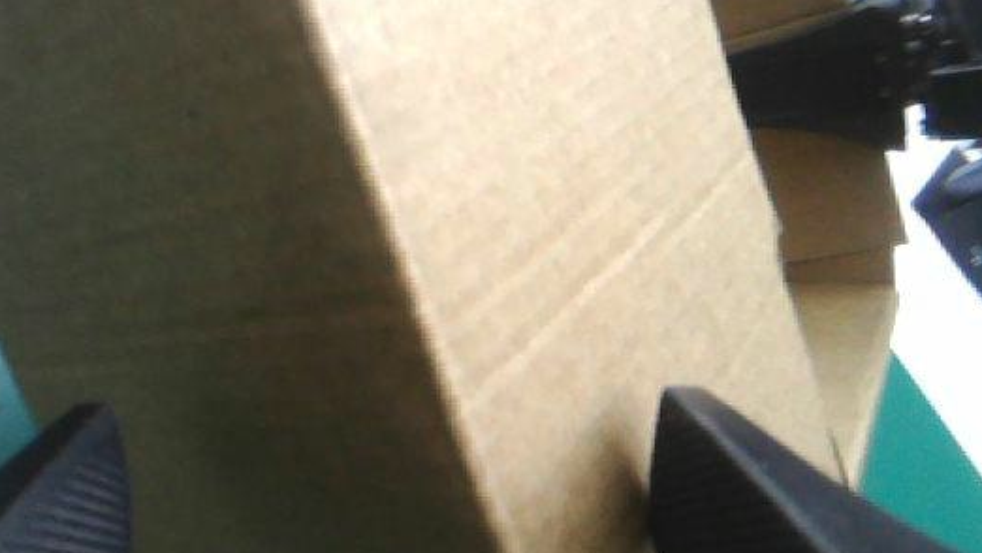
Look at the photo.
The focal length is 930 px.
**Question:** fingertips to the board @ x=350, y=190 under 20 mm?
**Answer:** No

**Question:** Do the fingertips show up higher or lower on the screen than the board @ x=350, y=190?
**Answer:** Lower

